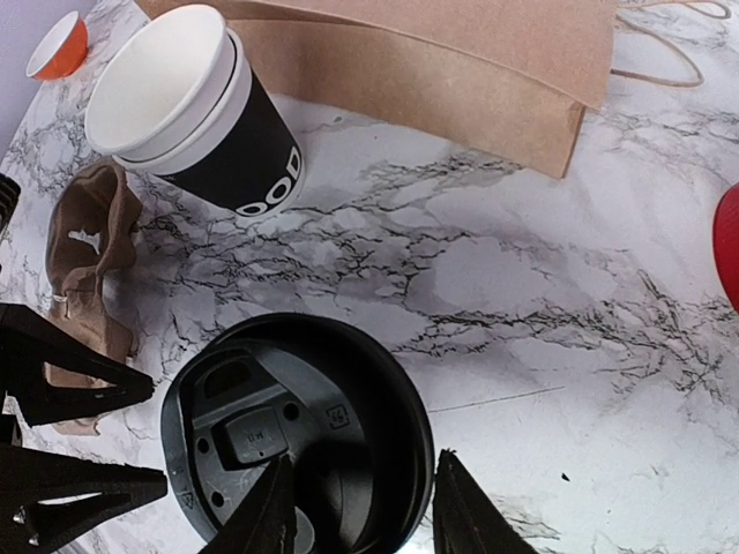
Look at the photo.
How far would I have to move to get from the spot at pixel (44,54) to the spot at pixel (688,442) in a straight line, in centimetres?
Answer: 81.7 cm
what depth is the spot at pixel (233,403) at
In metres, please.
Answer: 0.104 m
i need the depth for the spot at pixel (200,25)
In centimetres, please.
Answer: 14.9 cm
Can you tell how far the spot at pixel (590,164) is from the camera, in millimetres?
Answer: 211 mm
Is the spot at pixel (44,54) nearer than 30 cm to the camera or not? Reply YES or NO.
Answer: NO
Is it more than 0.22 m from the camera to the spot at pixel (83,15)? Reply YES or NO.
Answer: YES
